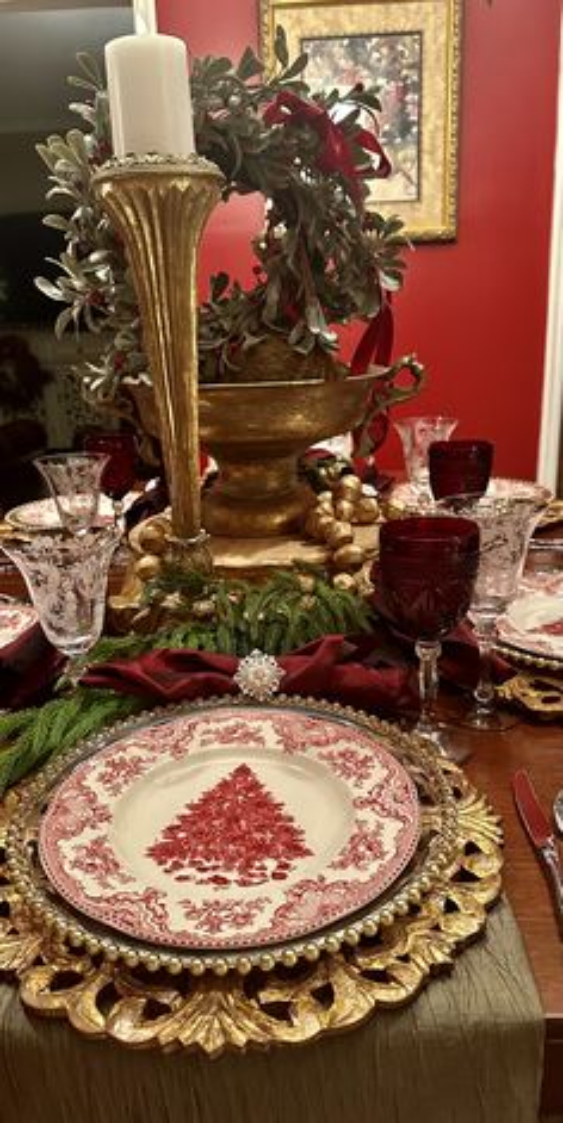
**Between the greenery arrangement at (289, 249) and the red and white transferware plate at (230, 826), which is at greater depth?
A. the red and white transferware plate
B. the greenery arrangement**
B. the greenery arrangement

**Can you estimate how far the red and white transferware plate at (230, 826) is from the white candle at (149, 96)?
A. 282.3 cm
B. 64.5 cm
C. 134.9 cm**
B. 64.5 cm

**From this vantage point, how far off is the red napkin?
A. 113.3 cm
B. 63.4 cm**
A. 113.3 cm

